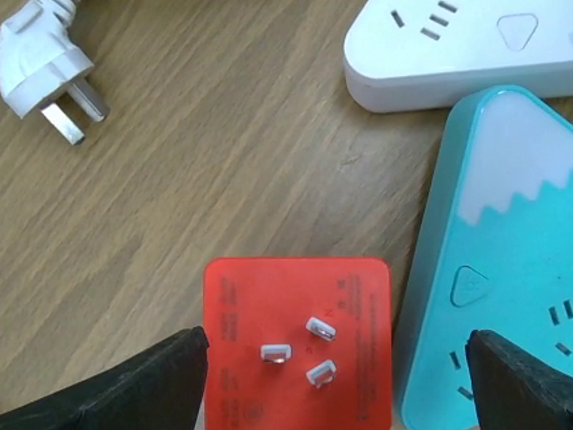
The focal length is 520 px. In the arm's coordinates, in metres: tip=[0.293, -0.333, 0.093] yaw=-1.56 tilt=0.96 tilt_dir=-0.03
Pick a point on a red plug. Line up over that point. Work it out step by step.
Red plug: pixel (298, 351)
Going straight down, the gripper lands at: (336, 335)
Error right in the image: about -0.012 m
Error up in the image: about -0.005 m
Image right, in the arm's axes = (cos(yaw), sin(yaw)) = (cos(-1.56), sin(-1.56)) = (0.011, -1.000)
Image up, in the arm's axes = (-sin(yaw), cos(yaw)) = (1.000, 0.011)
Move = error right * image right + error up * image up = -0.012 * (0.011, -1.000) + (-0.005) * (1.000, 0.011) = (-0.005, 0.012) m
Goal = tip + move = (0.293, -0.333) + (-0.005, 0.012) = (0.288, -0.321) m
Length of the move = sqrt((-0.005)^2 + 0.012^2) = 0.013 m
Lined up before the move (within 0.02 m)? 0.013 < 0.02, so yes
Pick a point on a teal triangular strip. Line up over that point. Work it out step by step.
Teal triangular strip: pixel (568, 287)
Going straight down, the gripper lands at: (336, 335)
Error right in the image: about 0.088 m
Error up in the image: about 0.017 m
Image right, in the arm's axes = (cos(yaw), sin(yaw)) = (cos(-1.56), sin(-1.56)) = (0.011, -1.000)
Image up, in the arm's axes = (-sin(yaw), cos(yaw)) = (1.000, 0.011)
Move = error right * image right + error up * image up = 0.088 * (0.011, -1.000) + 0.017 * (1.000, 0.011) = (0.018, -0.088) m
Goal = tip + move = (0.293, -0.333) + (0.018, -0.088) = (0.311, -0.421) m
Length of the move = sqrt(0.018^2 + (-0.088)^2) = 0.090 m
Lined up before the move (within 0.02 m)? 0.090 >= 0.02, so no
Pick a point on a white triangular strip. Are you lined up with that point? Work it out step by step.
White triangular strip: pixel (528, 20)
Going straight down, the gripper lands at: (336, 335)
Error right in the image: about 0.072 m
Error up in the image: about 0.116 m
Image right, in the arm's axes = (cos(yaw), sin(yaw)) = (cos(-1.56), sin(-1.56)) = (0.011, -1.000)
Image up, in the arm's axes = (-sin(yaw), cos(yaw)) = (1.000, 0.011)
Move = error right * image right + error up * image up = 0.072 * (0.011, -1.000) + 0.116 * (1.000, 0.011) = (0.117, -0.071) m
Goal = tip + move = (0.293, -0.333) + (0.117, -0.071) = (0.410, -0.404) m
Length of the move = sqrt(0.117^2 + (-0.071)^2) = 0.137 m
Lined up (within 0.02 m)? 0.137 >= 0.02, so no
